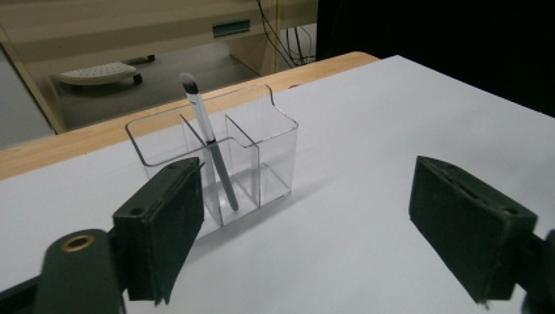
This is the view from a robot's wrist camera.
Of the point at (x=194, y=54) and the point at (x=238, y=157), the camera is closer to the point at (x=238, y=157).
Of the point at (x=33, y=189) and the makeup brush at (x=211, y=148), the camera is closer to the makeup brush at (x=211, y=148).
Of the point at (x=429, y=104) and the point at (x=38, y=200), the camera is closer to the point at (x=38, y=200).
